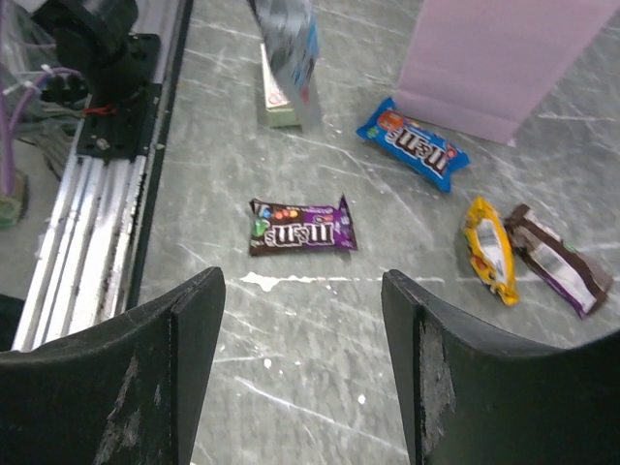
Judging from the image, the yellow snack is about 4 inches long.
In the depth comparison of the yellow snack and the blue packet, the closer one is the yellow snack.
